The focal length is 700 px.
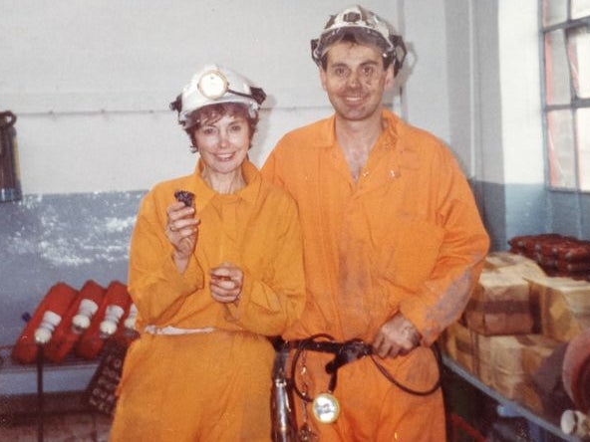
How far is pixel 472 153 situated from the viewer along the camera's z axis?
5023mm

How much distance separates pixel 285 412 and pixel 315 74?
3.58 m

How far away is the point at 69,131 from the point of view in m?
5.23

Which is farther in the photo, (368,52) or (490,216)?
(490,216)

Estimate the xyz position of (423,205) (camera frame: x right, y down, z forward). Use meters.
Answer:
(0.47, -0.06, 2.56)

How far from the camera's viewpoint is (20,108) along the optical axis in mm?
5148

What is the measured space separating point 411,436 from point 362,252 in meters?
0.69

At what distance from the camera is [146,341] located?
7.73 ft

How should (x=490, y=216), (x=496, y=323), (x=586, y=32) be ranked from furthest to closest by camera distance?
(x=490, y=216) > (x=586, y=32) > (x=496, y=323)

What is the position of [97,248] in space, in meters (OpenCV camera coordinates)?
(-1.49, 0.21, 5.27)

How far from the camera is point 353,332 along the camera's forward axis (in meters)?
2.62

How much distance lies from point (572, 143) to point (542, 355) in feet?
5.60

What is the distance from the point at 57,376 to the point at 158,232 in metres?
2.76

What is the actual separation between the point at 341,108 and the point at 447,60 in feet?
10.2

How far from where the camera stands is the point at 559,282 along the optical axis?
10.7ft

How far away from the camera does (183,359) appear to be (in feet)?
7.57

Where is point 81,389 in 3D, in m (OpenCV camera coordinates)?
(-1.43, 1.13, 4.69)

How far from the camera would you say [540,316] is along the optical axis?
131 inches

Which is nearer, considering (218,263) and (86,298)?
(218,263)

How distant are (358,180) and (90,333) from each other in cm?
248

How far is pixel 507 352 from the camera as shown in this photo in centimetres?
323

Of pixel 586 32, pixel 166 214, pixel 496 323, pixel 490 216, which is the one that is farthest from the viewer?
pixel 490 216

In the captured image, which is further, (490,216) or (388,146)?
(490,216)
